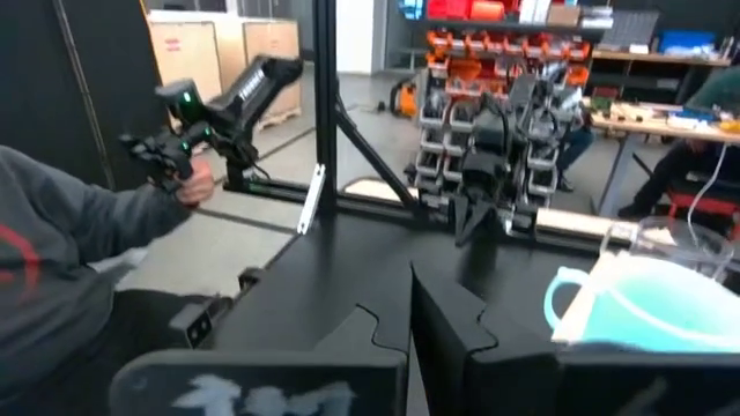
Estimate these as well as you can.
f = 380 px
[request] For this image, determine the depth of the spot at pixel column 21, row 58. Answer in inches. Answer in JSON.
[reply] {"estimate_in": 75.9}
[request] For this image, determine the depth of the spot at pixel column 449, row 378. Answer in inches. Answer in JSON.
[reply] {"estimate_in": 2.7}
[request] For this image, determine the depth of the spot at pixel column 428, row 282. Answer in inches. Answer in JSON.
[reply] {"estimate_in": 3.4}
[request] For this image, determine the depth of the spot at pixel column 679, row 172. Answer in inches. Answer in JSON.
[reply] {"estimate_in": 92.7}
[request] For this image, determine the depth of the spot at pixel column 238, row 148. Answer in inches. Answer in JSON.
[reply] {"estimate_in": 32.9}
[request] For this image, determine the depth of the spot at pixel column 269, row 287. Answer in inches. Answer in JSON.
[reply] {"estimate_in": 23.9}
